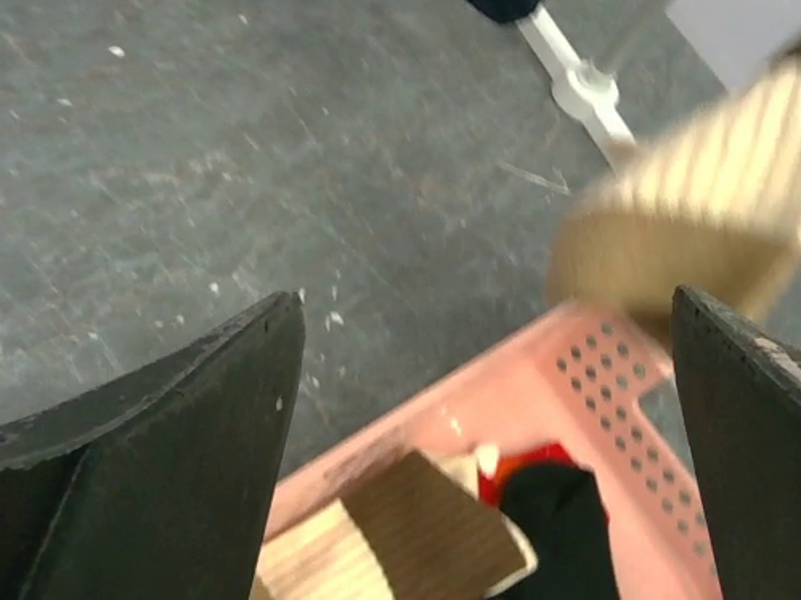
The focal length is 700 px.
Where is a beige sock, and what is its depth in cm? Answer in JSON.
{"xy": [702, 218], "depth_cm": 17.4}
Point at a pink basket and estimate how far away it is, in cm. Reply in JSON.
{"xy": [556, 384], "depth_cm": 43.9}
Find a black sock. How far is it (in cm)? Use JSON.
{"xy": [551, 496], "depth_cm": 38.1}
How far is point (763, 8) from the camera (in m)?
0.812
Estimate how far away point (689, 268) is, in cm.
18.1
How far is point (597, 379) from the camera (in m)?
0.419
